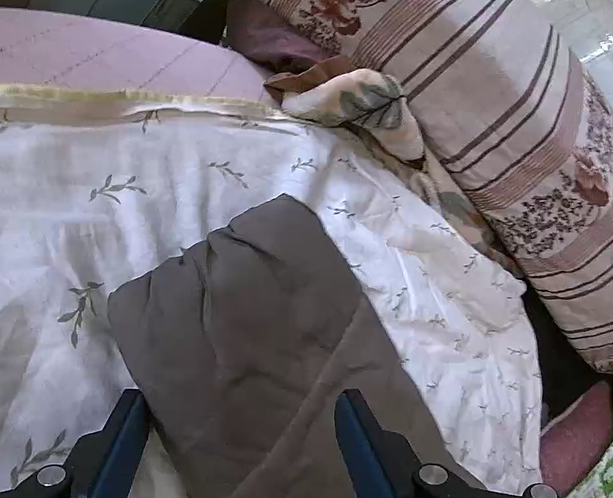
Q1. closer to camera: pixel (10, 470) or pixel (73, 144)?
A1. Pixel (10, 470) is the nearer one.

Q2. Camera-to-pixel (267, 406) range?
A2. Looks like 128 mm.

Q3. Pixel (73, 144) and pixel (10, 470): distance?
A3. Looks like 110 mm.

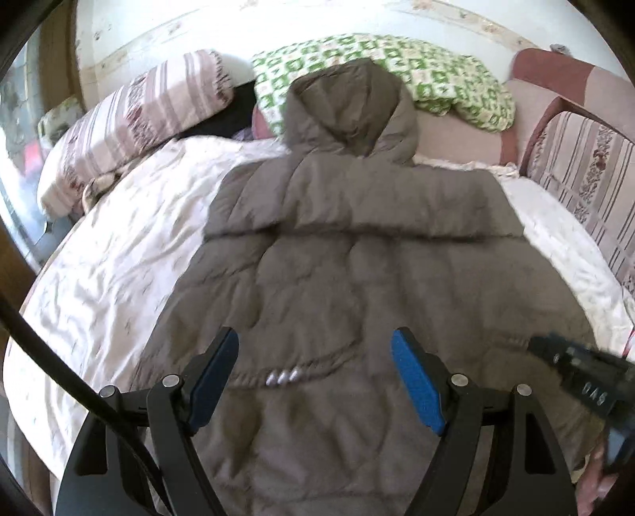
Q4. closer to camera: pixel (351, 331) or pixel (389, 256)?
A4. Pixel (351, 331) is the nearer one.

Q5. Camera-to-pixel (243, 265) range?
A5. Looks like 258 mm.

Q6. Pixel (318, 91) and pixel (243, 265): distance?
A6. Looks like 387 mm.

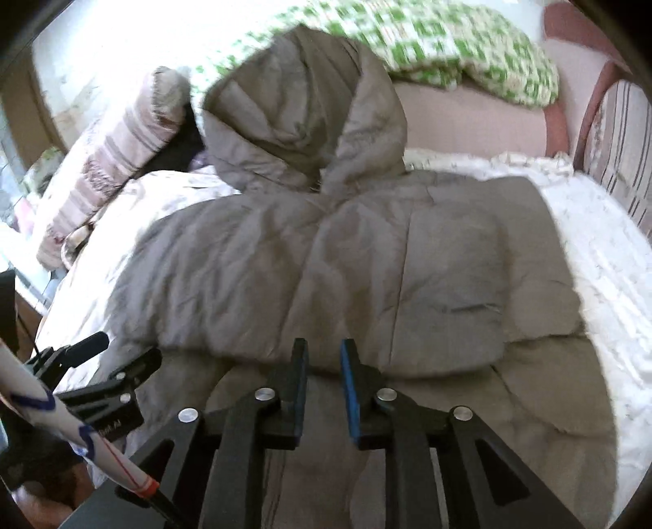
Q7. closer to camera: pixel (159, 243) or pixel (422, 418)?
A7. Pixel (422, 418) is the nearer one.

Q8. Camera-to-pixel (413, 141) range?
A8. Looks like 368 mm.

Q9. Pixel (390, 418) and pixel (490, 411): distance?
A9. Looks like 106 mm.

